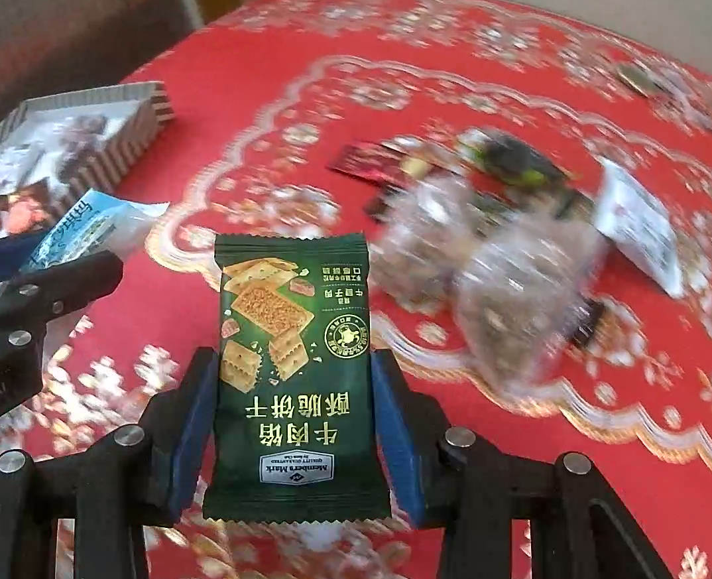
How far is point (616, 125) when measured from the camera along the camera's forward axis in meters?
0.296

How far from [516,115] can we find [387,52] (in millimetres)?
155

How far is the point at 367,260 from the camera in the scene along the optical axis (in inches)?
5.37

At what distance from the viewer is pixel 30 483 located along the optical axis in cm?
5.5

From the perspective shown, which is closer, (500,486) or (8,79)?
(500,486)

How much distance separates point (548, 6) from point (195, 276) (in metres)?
0.624

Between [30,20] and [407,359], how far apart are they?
669mm

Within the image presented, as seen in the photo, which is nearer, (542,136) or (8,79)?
(542,136)

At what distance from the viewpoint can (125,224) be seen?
0.145 metres

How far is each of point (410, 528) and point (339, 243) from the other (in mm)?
120

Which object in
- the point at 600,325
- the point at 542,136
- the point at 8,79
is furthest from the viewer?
the point at 8,79

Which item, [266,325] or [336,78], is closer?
[266,325]

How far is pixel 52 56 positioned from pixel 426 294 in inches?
25.49

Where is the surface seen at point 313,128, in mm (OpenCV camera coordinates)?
(-30, -121, 291)

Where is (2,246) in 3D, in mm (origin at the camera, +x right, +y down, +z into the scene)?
(-142, -15, 119)

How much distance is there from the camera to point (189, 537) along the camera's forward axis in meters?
0.144

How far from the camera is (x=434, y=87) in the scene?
1.056 feet

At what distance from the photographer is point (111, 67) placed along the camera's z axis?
532 millimetres

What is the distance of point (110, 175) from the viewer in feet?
0.834

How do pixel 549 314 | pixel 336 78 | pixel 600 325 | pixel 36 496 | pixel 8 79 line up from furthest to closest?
pixel 8 79
pixel 336 78
pixel 600 325
pixel 549 314
pixel 36 496

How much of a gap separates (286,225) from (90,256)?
12.5 centimetres

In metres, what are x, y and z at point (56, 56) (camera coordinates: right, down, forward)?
(-0.452, -0.362, 0.426)

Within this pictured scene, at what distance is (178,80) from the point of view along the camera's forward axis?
0.360 meters
